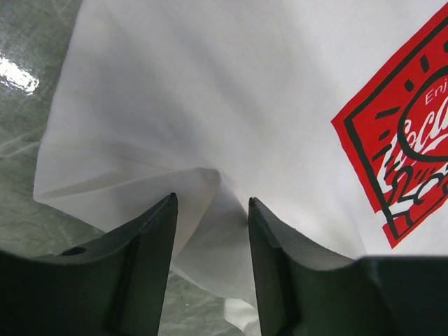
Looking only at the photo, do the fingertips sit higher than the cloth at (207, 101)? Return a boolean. False
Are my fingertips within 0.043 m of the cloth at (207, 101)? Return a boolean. False
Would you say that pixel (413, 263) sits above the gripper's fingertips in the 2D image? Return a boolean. False
